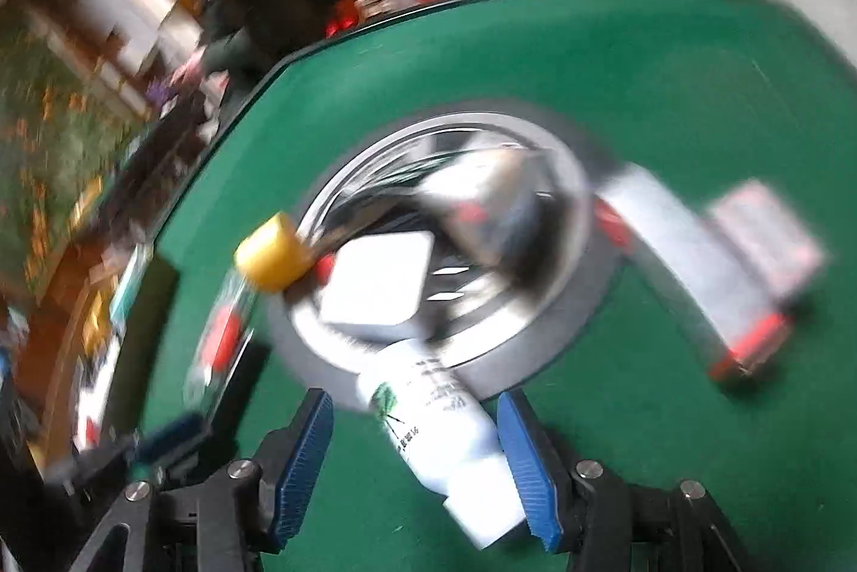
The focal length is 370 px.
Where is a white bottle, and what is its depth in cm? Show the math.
Pixel: (435, 424)
Opposite edges: (410, 467), (484, 411)
Apparent size = sqrt((484 - 410)^2 + (467 - 411)^2) = 93 px
Physical size ≈ 3.1 cm
Distance from the camera = focal length * physical size / apparent size = 370 * 3.1 / 93 = 12.3 cm
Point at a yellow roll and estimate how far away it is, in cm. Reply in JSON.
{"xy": [272, 256], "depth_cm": 20.6}
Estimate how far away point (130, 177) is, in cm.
119.3
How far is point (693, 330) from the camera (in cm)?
11.6
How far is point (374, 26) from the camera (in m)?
0.450
